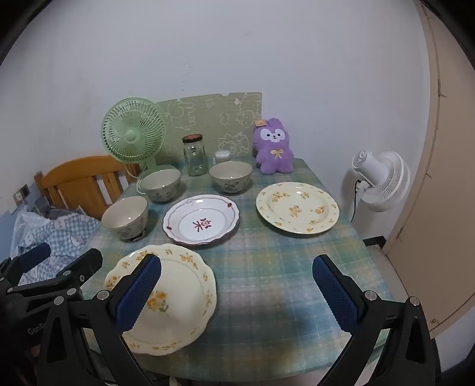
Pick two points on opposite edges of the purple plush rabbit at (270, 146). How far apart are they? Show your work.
Real size ≈ 11.9 cm
Endpoints: (256, 149), (289, 143)
Apparent size = √((289 − 256)² + (149 − 143)²) = 34 px
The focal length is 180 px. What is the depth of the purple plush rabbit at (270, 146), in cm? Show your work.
Depth = focal length × real size / apparent size = 180 × 11.9 / 34 = 63.0 cm
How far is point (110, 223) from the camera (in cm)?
36.3
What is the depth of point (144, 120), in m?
0.438
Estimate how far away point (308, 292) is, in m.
0.266
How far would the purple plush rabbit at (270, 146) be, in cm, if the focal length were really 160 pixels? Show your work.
Depth = focal length × real size / apparent size = 160 × 11.9 / 34 = 56.0 cm
